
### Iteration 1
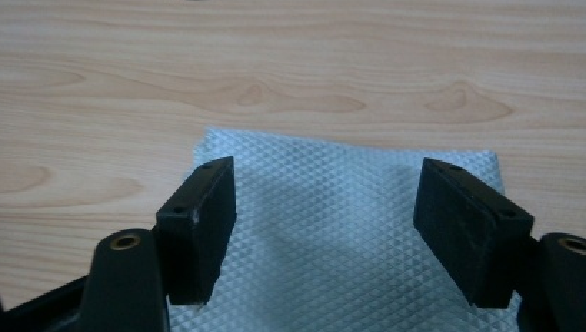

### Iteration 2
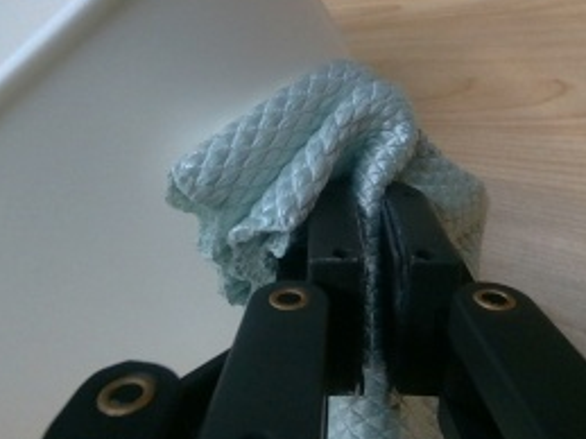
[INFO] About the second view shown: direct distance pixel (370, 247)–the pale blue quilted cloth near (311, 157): 2.1 centimeters
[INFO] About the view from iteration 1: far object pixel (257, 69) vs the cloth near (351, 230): pixel (257, 69)
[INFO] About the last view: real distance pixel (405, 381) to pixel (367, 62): 23.1 centimeters
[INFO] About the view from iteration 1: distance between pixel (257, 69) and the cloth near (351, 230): 10.4 centimeters
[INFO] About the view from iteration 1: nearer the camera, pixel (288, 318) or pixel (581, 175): pixel (288, 318)
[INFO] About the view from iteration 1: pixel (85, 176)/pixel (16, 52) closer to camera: pixel (85, 176)
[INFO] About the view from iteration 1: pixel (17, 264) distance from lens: 12.9 centimeters
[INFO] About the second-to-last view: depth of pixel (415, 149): 13.7 centimeters
